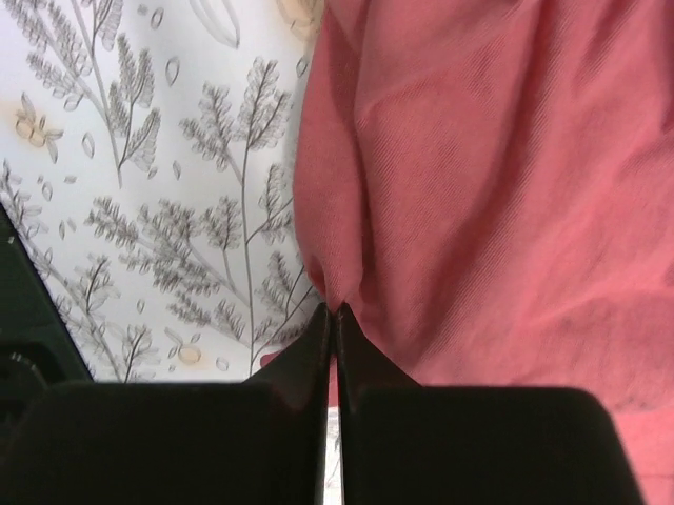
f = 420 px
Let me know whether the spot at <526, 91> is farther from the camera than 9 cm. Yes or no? yes
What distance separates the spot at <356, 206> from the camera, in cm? 12.7
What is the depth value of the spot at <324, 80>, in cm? 11.5
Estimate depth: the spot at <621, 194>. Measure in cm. 12.7
